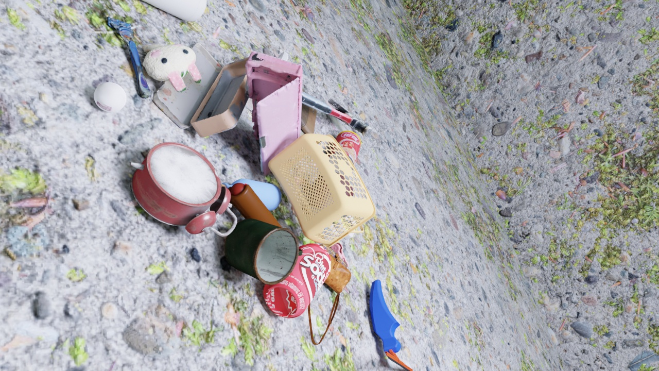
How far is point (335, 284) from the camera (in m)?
0.845
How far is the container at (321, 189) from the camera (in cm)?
87.1
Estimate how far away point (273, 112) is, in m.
0.765
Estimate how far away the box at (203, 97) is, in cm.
82.1
